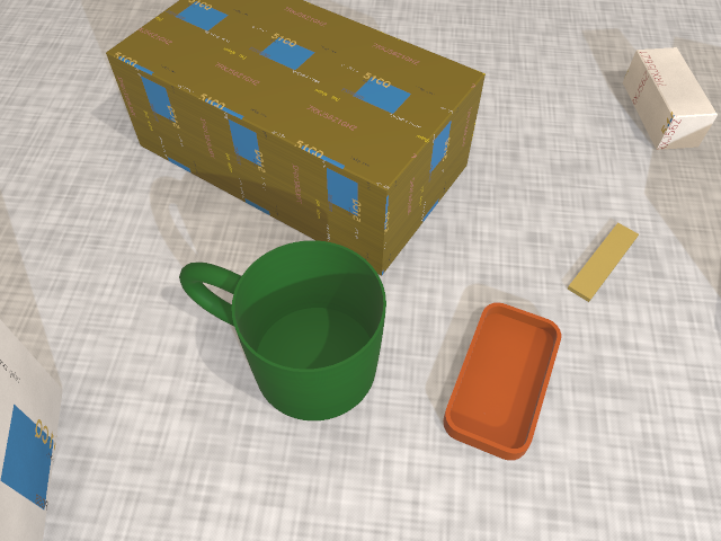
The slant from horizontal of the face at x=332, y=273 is 88 degrees.
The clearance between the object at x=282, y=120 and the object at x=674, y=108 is 132 mm.
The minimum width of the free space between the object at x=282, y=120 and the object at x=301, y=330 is 32 mm.
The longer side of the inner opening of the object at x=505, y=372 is 76 mm.
